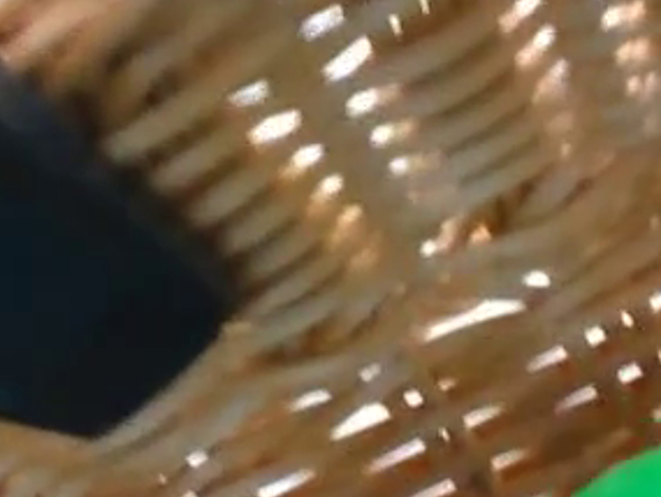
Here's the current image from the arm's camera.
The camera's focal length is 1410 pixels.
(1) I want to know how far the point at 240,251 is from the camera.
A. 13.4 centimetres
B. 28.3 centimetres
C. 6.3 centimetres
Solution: A. 13.4 centimetres
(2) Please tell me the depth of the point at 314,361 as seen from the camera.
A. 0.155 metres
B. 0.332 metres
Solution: A. 0.155 metres
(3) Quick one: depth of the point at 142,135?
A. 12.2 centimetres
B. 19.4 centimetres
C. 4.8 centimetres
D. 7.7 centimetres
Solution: A. 12.2 centimetres
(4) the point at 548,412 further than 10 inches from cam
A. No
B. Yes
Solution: A. No
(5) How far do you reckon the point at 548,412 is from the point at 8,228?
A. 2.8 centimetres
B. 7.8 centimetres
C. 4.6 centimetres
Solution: B. 7.8 centimetres
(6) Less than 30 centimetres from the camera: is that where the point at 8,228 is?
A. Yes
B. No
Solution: A. Yes
